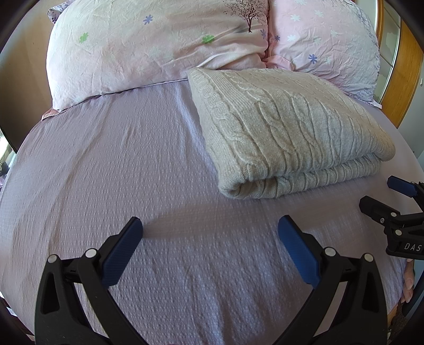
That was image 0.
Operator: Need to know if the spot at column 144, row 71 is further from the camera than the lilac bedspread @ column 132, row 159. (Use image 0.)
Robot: Yes
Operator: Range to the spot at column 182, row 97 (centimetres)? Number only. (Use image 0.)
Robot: 22.0
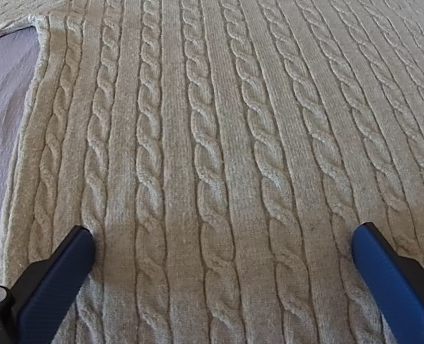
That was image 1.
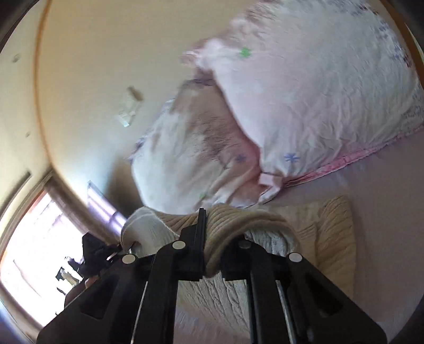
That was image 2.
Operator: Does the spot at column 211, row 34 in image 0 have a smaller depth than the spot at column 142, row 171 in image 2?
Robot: Yes
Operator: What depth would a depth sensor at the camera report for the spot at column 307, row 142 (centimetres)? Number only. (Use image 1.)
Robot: 14.2
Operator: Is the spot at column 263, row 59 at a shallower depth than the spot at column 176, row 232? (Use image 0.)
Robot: No
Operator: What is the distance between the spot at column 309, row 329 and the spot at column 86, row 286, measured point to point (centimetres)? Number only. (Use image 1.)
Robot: 8.9
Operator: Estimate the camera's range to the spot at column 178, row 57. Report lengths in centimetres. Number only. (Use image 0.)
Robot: 23.3
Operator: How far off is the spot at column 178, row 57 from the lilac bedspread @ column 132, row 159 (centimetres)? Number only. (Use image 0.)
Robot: 20.9
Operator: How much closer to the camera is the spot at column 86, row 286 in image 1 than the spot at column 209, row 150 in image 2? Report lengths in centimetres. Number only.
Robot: 24.4
